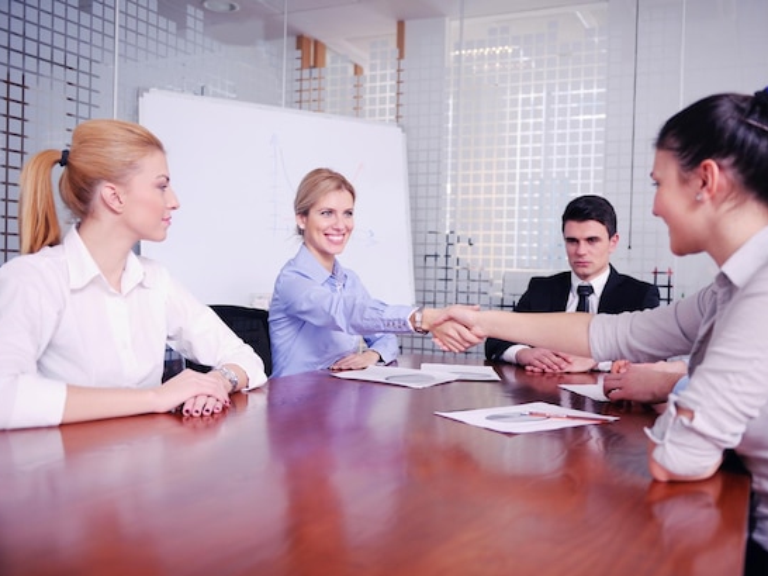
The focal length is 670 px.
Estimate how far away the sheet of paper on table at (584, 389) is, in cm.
207.8
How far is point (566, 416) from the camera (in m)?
1.599
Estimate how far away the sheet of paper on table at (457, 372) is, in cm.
238.2
